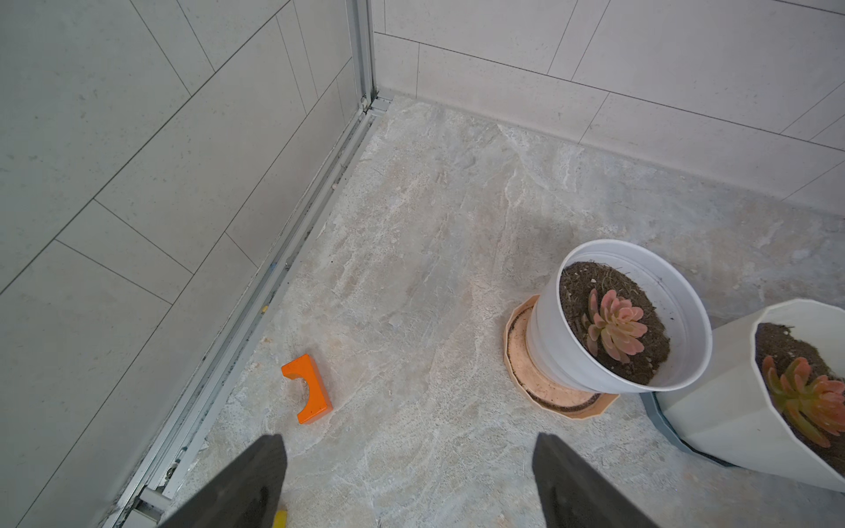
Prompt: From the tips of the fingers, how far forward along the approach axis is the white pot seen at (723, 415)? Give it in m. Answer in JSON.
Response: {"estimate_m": 0.113}

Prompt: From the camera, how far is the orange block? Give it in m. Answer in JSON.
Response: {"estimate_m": 0.307}

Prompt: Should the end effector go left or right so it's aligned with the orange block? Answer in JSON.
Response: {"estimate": "left"}

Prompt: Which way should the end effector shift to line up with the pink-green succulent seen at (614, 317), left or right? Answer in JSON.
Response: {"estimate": "right"}

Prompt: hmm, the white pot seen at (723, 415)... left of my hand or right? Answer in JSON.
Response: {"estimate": "right"}

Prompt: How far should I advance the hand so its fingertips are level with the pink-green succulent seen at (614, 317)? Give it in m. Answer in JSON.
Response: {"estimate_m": 0.159}

